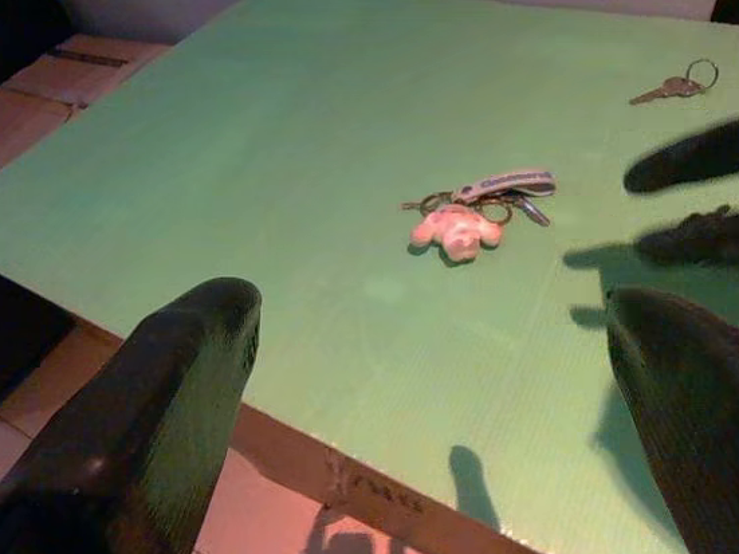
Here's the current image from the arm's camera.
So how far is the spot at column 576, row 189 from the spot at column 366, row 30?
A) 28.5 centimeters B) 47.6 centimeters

A)

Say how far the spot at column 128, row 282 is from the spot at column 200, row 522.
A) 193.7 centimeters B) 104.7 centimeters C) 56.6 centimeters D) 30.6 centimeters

D)

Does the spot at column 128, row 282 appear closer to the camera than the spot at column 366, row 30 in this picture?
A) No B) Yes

B)

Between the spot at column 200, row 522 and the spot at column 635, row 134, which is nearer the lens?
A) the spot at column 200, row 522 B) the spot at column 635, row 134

A)

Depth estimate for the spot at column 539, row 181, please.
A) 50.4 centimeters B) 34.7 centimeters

B)

